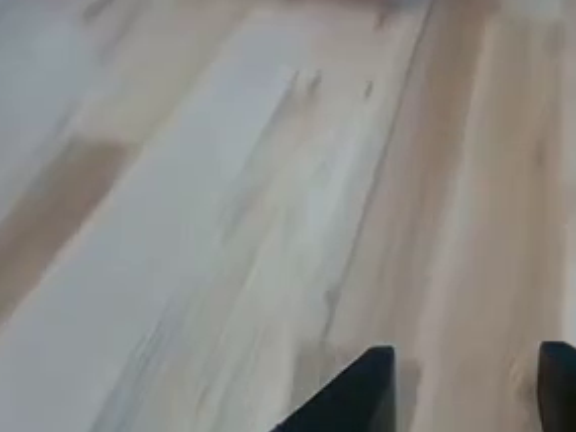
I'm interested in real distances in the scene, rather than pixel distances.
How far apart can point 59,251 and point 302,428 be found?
0.19 meters

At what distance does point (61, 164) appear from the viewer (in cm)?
28.6

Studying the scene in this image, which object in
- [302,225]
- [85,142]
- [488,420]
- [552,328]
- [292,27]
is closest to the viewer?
[488,420]

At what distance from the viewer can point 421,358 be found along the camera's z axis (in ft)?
0.66

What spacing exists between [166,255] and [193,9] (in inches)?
7.80

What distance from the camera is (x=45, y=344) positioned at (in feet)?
0.71

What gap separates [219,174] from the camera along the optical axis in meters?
0.28

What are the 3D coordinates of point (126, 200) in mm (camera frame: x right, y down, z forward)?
(-60, -5, 268)

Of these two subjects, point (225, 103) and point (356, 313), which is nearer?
point (356, 313)

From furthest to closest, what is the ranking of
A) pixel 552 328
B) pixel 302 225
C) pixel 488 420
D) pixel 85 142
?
pixel 85 142 → pixel 302 225 → pixel 552 328 → pixel 488 420

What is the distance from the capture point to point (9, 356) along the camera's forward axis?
0.703ft

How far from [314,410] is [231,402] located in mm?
123

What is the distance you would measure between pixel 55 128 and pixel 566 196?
0.722 feet

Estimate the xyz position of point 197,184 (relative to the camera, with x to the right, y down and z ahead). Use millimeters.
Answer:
(-35, -12, 272)

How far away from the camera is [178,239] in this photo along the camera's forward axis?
0.25 meters

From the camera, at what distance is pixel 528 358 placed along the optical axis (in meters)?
0.20

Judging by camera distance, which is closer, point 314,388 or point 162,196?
point 314,388

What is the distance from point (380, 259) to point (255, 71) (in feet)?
0.47

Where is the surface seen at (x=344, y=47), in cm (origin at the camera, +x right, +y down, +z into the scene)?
(3.1, -9.0, 35.5)

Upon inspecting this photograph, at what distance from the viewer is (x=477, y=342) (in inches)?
8.06

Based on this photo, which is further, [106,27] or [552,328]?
[106,27]

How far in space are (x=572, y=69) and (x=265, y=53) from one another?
0.533 ft

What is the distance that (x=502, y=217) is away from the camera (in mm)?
250
